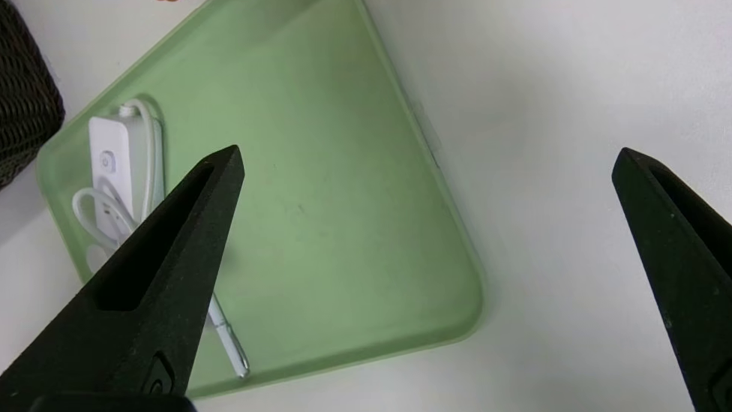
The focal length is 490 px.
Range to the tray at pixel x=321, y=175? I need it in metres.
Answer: 0.329 m.
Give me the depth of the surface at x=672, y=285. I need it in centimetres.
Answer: 9.0 cm.
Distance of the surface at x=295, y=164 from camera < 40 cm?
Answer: Yes.
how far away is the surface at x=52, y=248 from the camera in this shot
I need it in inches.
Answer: 20.2 in.
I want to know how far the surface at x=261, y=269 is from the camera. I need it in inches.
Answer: 14.7 in.
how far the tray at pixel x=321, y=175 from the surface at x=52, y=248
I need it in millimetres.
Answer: 353 mm.
